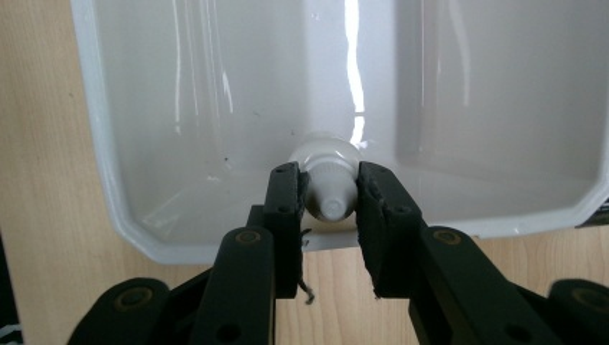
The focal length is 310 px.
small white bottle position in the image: 329,189
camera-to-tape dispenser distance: No tape dispenser in view
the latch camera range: Not in the image
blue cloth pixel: Blue cloth not found
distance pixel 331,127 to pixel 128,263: 18.0 centimeters
